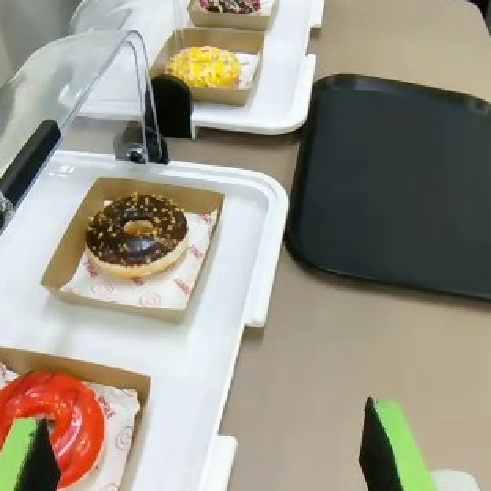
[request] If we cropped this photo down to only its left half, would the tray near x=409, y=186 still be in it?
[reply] no
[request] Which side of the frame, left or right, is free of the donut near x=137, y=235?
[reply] right
